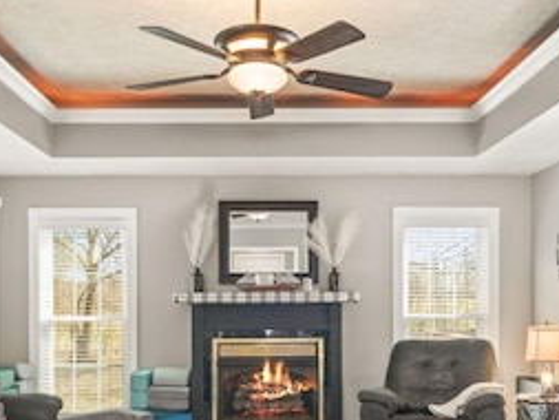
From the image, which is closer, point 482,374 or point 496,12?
point 496,12

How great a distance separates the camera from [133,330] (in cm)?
690

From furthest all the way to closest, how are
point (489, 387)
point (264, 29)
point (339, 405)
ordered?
point (339, 405), point (489, 387), point (264, 29)

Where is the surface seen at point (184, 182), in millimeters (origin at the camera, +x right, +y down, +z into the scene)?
(-880, -236, 7042)

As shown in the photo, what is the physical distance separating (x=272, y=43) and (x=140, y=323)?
4.00 m

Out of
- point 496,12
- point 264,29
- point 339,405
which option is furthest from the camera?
point 339,405

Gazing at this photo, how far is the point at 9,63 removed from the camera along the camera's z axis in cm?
525

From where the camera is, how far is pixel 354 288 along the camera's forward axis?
22.9 feet

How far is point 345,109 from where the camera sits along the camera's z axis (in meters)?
6.33

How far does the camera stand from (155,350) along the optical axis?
6905mm

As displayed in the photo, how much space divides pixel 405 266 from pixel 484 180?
1095mm

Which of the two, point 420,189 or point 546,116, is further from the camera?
point 420,189

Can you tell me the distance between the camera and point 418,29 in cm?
467

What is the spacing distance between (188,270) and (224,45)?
364cm

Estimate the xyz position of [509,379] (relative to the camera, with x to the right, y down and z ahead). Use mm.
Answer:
(2155, 1596, 6966)

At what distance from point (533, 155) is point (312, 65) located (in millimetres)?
2111

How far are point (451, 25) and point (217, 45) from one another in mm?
1614

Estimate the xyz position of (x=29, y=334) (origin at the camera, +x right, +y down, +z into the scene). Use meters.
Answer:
(-2.31, 1.16, 6.87)

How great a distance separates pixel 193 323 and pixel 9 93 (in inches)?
94.7

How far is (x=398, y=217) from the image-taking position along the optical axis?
7.06 meters

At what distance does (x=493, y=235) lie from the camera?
23.3 ft

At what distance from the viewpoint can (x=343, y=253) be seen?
6.88 m
